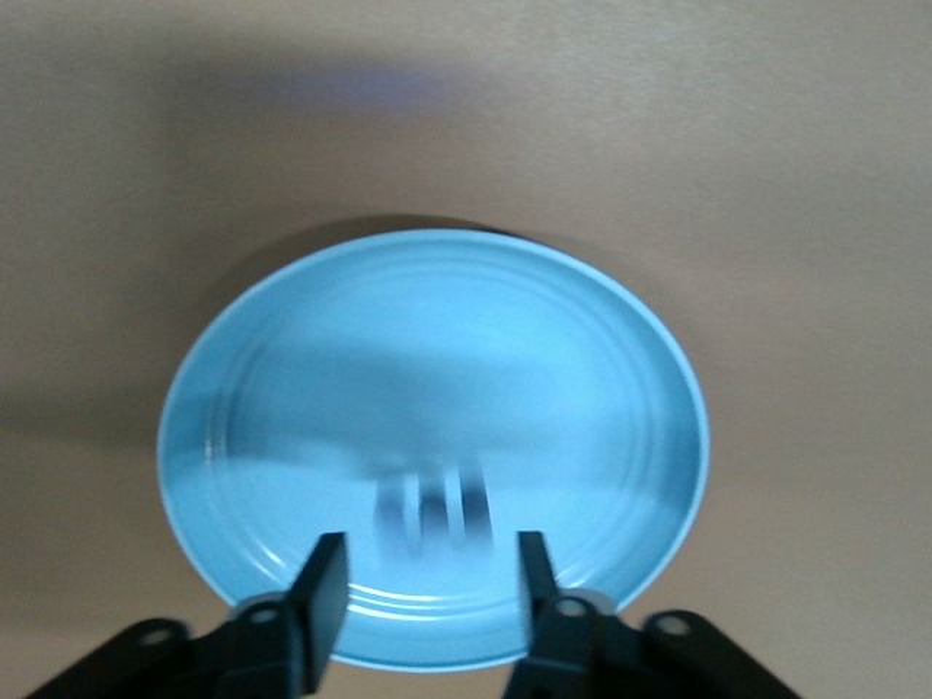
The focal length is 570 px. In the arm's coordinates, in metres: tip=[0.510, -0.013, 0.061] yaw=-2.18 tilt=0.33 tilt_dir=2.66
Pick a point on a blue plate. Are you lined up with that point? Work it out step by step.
Blue plate: at (428, 393)
Spot straight below the gripper: (432, 442)
Offset right in the picture ≈ 0.000 m
Offset up in the picture ≈ 0.022 m
Picture right, in the arm's axes = (cos(yaw), sin(yaw)) = (cos(-2.18), sin(-2.18)) = (-0.572, -0.820)
Picture up, in the arm's axes = (-sin(yaw), cos(yaw)) = (0.820, -0.572)
Move = offset right × picture right + offset up × picture up = 0.000 × (-0.572, -0.820) + 0.022 × (0.820, -0.572) = (0.018, -0.013) m
Target = tip + move = (0.510, -0.013) + (0.018, -0.013) = (0.528, -0.026) m
Distance to move = √(0.018² + (-0.013)²) = 0.022 m
Lined up (within 0.02 m)? 0.022 ≥ 0.02, so no
